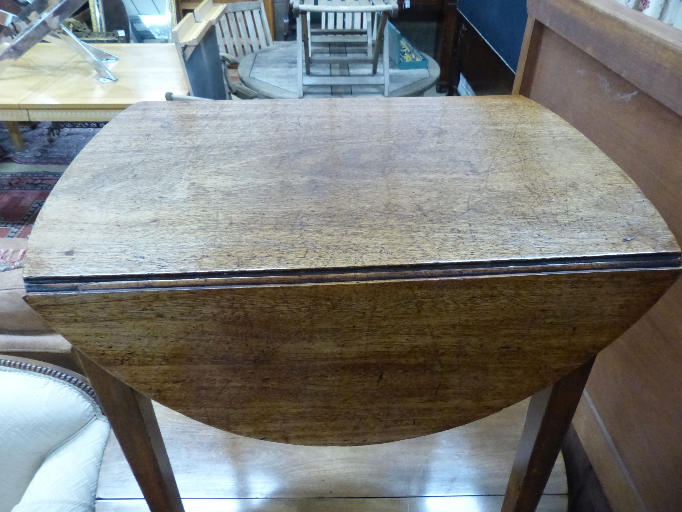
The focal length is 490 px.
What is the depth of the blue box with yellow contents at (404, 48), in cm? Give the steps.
Endpoints: (387, 26), (428, 67)
True size ≈ 32.0 cm
Size in pixels = √((428 − 387)² + (67 − 26)²) = 58 px
Depth = focal length × true size / size in pixels = 490 × 32.0 / 58 = 270.3 cm
